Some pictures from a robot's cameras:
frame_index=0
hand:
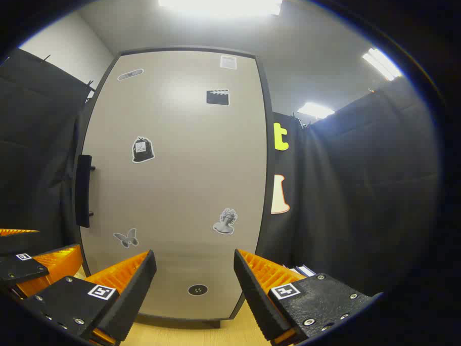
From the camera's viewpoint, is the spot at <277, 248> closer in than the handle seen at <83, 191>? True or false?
False.
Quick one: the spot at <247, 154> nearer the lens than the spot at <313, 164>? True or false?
True.
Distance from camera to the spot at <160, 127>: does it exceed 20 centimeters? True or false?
True.
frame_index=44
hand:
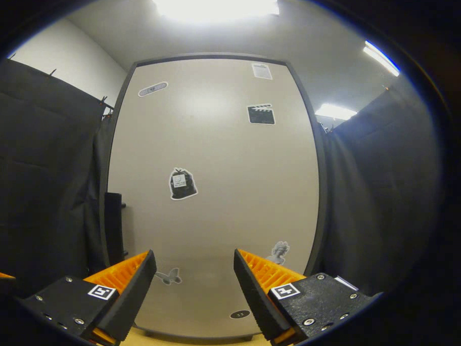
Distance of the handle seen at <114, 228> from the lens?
17.4 centimeters, roughly.
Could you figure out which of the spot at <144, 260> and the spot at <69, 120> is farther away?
the spot at <69, 120>
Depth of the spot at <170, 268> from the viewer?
21.6 centimeters, roughly.
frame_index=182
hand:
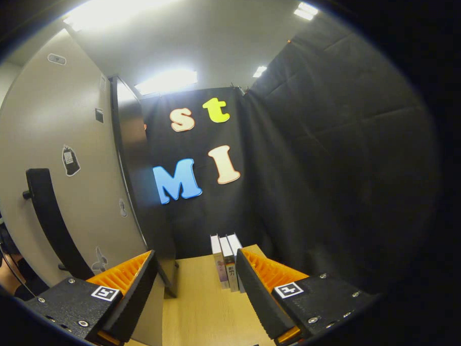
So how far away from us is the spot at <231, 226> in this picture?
Maybe 98.3 centimeters.
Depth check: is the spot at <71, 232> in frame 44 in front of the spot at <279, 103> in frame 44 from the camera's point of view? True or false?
False.
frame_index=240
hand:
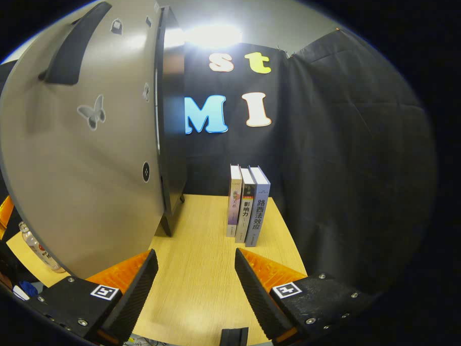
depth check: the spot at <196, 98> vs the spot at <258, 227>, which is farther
The spot at <196, 98> is further.
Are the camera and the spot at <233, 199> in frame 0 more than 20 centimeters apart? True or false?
True.
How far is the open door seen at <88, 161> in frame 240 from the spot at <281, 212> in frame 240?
Roughly 104.4 centimeters.
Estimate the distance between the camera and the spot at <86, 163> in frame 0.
Looks like 18.6 centimeters.
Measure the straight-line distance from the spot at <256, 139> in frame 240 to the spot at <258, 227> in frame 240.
~65.6 centimeters
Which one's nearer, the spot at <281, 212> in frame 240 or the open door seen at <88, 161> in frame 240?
The open door seen at <88, 161> in frame 240 is closer.
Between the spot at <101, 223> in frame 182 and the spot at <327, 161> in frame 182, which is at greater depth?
The spot at <327, 161> in frame 182 is further.
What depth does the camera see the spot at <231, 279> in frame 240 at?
Somewhere near 35.8 centimeters.
